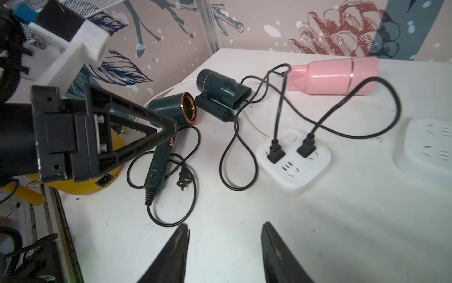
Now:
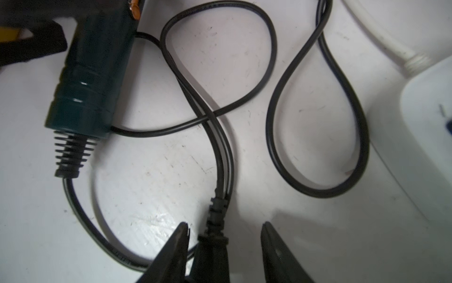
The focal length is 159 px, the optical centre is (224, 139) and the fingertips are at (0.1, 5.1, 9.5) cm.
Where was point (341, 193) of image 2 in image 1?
[247, 186]
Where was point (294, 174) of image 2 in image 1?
[232, 185]
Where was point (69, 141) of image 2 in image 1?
[150, 190]
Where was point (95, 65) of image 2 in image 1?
[159, 164]
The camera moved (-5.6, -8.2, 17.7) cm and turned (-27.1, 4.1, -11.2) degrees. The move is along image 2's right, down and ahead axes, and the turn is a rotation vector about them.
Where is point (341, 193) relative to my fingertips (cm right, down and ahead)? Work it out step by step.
Same point in image 1: (247, 186)
Lens distortion: small
Without the rotation = (247, 186) rotated by (27.1, -4.1, 11.2) degrees = (233, 112)
Parallax in x = 233 − 341 = -108 px
Pixels from centre = 233 − 224 = 9 px
Depth = (focal length × move right − pixels from centre × move ahead) ÷ parallax = (159 × (-5.6) − 9 × 17.7) ÷ (-108) = (-890.4 − 159.3) ÷ (-108) = -1049.7 ÷ (-108) = 9.7 cm
Right of the camera ≈ 7.1 cm
Down from the camera ≈ 3.1 cm
Offset = (right, down, depth) − fingertips = (7.1, 3.1, 9.7) − (0.1, 5.1, 9.5) = (7.0, -2.0, 0.2) cm
Between the fingers? no
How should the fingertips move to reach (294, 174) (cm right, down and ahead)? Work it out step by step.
Same point in image 1: (232, 185)
Lens distortion: small
Without the rotation = (232, 185) rotated by (27.1, -4.1, 11.2) degrees = (219, 108)
Parallax in x = 219 − 294 = -75 px
Pixels from centre = 219 − 224 = -5 px
Depth = (focal length × move right − pixels from centre × move ahead) ÷ parallax = (159 × (-5.6) − (-5) × 17.7) ÷ (-75) = (-890.4 − (-88.5)) ÷ (-75) = -801.9 ÷ (-75) = 10.7 cm
Right of the camera ≈ 4.7 cm
Down from the camera ≈ 2.2 cm
Offset = (right, down, depth) − fingertips = (4.7, 2.2, 10.7) − (0.1, 5.1, 9.5) = (4.6, -2.9, 1.2) cm
Between the fingers? no
